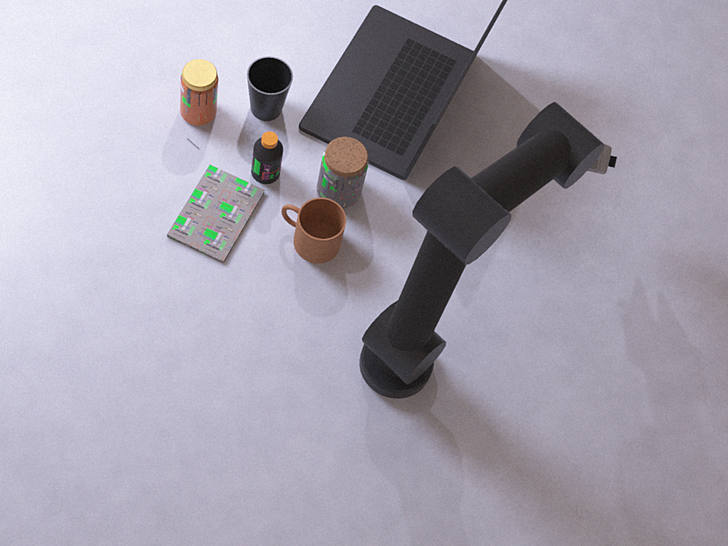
* **depth of the surface at (397, 81) (m):** 2.83
* **the cup at pixel (268, 87) depth (m):** 2.76
* **lens-to-bottle at pixel (266, 158) distance (m):** 2.62
* **the surface at (666, 443) z-depth (m):** 2.56
